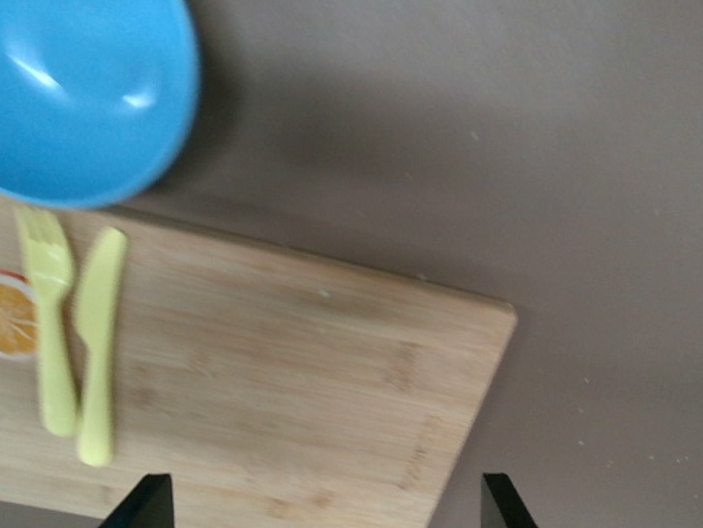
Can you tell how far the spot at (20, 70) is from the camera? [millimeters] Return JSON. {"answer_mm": 254}
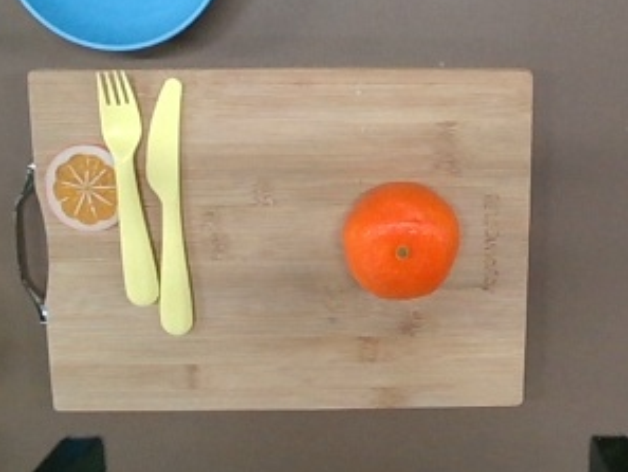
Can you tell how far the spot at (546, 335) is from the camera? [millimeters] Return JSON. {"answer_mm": 577}
